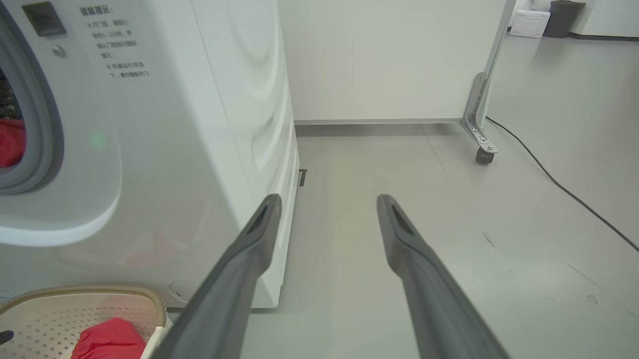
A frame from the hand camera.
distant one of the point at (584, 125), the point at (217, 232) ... The point at (584, 125).
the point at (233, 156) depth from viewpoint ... 27.4cm.
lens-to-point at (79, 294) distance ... 36.1cm.
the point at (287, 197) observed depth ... 58.4cm.
